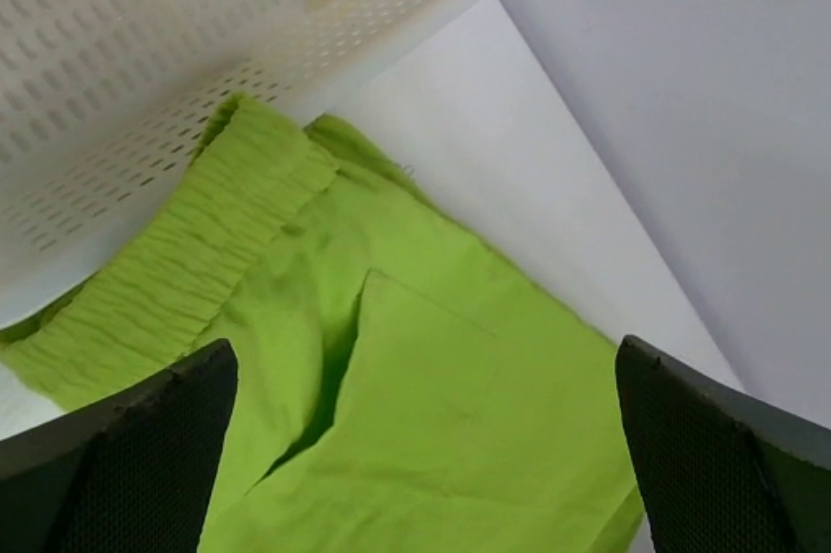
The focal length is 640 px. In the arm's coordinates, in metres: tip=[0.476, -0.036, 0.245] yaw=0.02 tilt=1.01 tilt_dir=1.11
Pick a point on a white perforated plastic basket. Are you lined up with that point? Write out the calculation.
White perforated plastic basket: at (148, 30)
Going straight down, the gripper lands at: (175, 304)
Offset right in the picture ≈ -0.010 m
Offset up in the picture ≈ 0.135 m
Picture right, in the arm's axes = (cos(yaw), sin(yaw)) = (cos(0.02), sin(0.02)) = (1.000, 0.020)
Picture up, in the arm's axes = (-sin(yaw), cos(yaw)) = (-0.020, 1.000)
Move = offset right × picture right + offset up × picture up = -0.010 × (1.000, 0.020) + 0.135 × (-0.020, 1.000) = (-0.013, 0.135) m
Goal = tip + move = (0.476, -0.036) + (-0.013, 0.135) = (0.463, 0.099) m
Length of the move = √((-0.013)² + 0.135²) = 0.136 m
Lined up (within 0.02 m)? 0.136 ≥ 0.02, so no
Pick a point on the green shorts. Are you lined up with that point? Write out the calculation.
Green shorts: at (410, 449)
Going straight down, the gripper lands at: (175, 304)
Offset right in the picture ≈ 0.141 m
Offset up in the picture ≈ -0.099 m
Picture right, in the arm's axes = (cos(yaw), sin(yaw)) = (cos(0.02), sin(0.02)) = (1.000, 0.020)
Picture up, in the arm's axes = (-sin(yaw), cos(yaw)) = (-0.020, 1.000)
Move = offset right × picture right + offset up × picture up = 0.141 × (1.000, 0.020) + (-0.099) × (-0.020, 1.000) = (0.143, -0.096) m
Goal = tip + move = (0.476, -0.036) + (0.143, -0.096) = (0.619, -0.132) m
Length of the move = √(0.143² + (-0.096)²) = 0.172 m
Lined up (within 0.02 m)? 0.172 ≥ 0.02, so no
